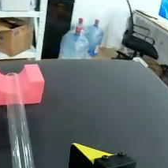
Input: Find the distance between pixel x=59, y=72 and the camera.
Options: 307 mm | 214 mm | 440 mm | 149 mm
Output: 307 mm
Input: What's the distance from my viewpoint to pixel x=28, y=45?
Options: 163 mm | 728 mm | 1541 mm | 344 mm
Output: 1541 mm
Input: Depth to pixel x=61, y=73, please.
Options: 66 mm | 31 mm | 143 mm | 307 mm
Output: 307 mm
